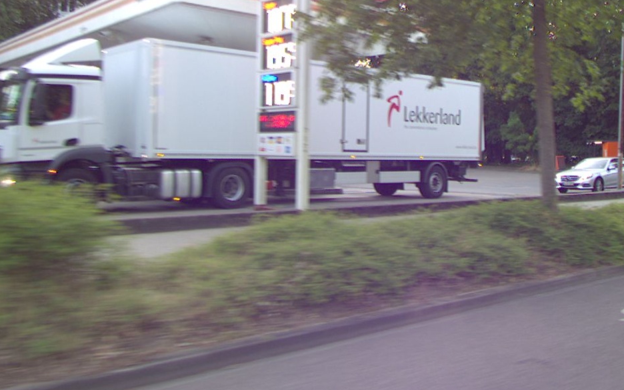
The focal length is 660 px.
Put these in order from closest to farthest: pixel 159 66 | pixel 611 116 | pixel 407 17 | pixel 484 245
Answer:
pixel 484 245 < pixel 407 17 < pixel 159 66 < pixel 611 116

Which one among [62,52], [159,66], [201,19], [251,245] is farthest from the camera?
[201,19]

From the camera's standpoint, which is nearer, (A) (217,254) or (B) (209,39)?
(A) (217,254)

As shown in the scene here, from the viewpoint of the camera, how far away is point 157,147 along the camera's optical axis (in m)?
14.7

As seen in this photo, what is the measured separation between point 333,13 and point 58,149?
22.5ft

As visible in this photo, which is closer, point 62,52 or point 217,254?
point 217,254

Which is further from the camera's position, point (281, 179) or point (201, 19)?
point (281, 179)

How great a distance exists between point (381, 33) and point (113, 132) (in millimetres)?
8300

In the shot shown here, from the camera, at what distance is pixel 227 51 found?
15563 millimetres

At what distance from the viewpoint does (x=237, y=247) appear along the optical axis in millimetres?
7209

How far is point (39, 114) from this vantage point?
1332 centimetres

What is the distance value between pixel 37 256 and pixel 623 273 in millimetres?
7143

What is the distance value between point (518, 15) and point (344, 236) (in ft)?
20.6

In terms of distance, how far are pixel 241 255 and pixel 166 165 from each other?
947 cm

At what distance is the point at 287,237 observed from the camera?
23.5 ft

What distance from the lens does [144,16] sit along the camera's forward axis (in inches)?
644

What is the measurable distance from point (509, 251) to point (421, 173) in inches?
492

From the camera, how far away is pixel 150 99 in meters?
14.5

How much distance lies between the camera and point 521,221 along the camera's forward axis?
886 centimetres

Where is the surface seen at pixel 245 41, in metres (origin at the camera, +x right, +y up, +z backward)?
(-1.83, 4.06, -18.02)

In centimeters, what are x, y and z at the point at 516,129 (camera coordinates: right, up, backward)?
(1617, 498, -5139)

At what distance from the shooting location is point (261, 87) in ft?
53.2

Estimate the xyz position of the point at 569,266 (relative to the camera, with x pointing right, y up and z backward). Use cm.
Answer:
(324, -87, -826)
